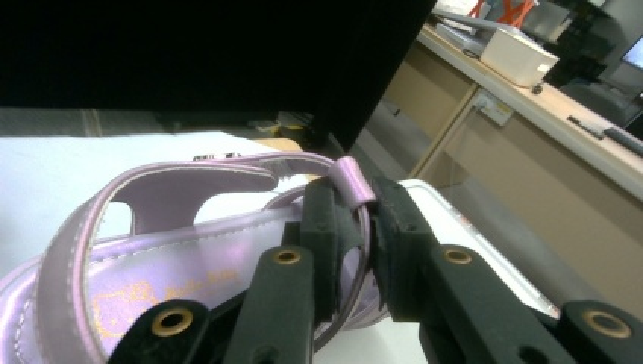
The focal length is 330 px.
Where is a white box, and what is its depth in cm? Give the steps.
Pixel: (511, 55)
Edges: (490, 41), (544, 76)
Span in the image = √((544 - 490)² + (76 - 41)²) = 64 px
True span ≈ 27.2 cm
Distance from the camera = focal length × true span / span in the image = 330 × 27.2 / 64 = 140.2 cm
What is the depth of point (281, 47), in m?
1.308
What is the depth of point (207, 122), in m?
1.470
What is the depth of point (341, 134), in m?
1.689
